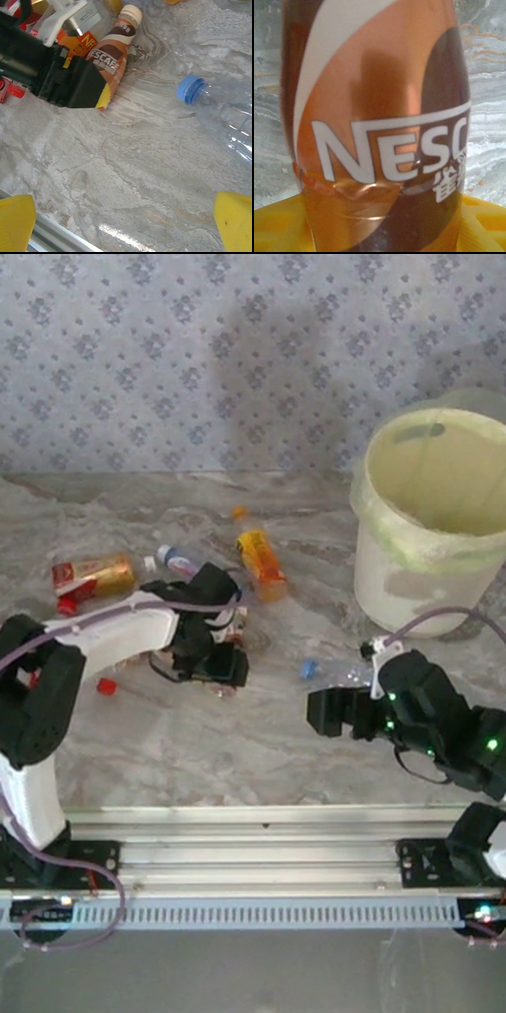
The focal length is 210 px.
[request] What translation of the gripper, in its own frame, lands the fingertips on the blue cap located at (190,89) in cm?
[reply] Right by 7.3 centimetres, up by 1.2 centimetres, forward by 14.8 centimetres
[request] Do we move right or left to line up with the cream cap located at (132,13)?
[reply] Right
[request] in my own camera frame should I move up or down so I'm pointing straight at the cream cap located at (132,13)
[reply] Up
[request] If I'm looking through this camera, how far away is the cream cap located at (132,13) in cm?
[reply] 32.1 centimetres
